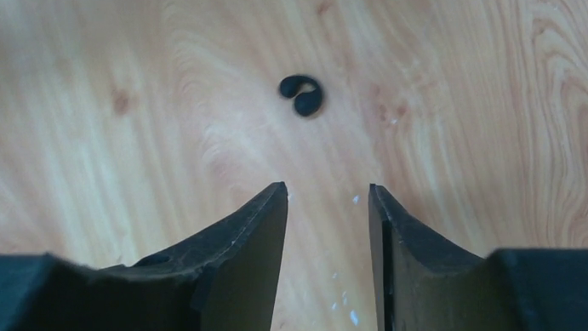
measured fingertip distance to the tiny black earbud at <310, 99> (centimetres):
8.1
